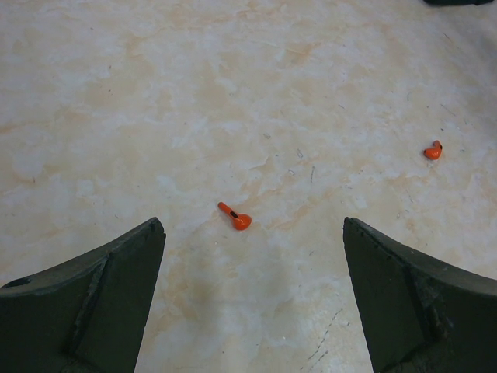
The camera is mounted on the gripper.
The forward distance from the fingertips along the tool axis to the red earbud @ column 235, row 217 is 63 mm.
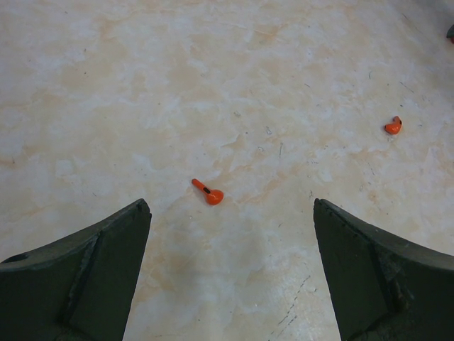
The forward distance from the fingertips along the tool axis to the tiny red stemmed plastic earbud @ column 207, row 194 is 61 mm.
